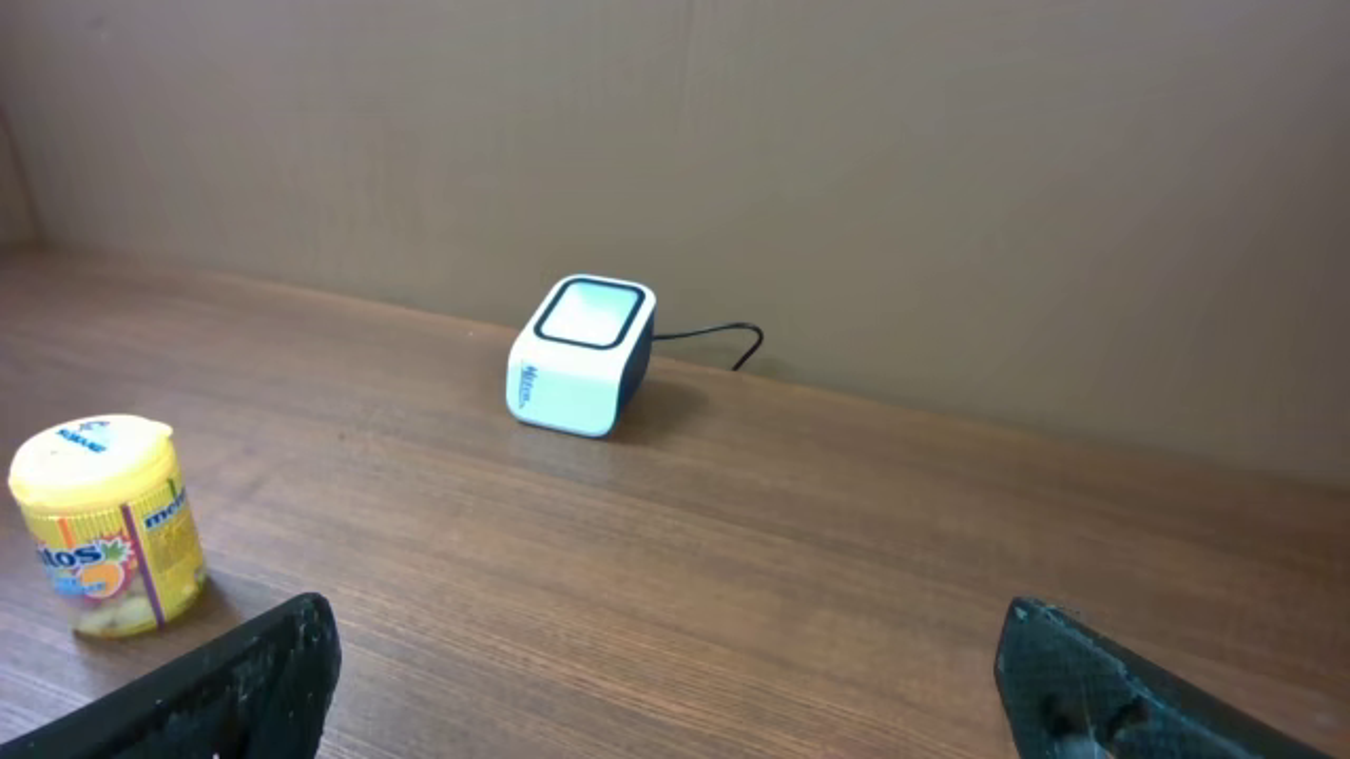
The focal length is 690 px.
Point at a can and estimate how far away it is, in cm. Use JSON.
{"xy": [95, 477], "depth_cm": 28.9}
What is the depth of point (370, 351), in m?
0.626
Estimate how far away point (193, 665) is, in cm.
7.0
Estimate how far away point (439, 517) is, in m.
0.415
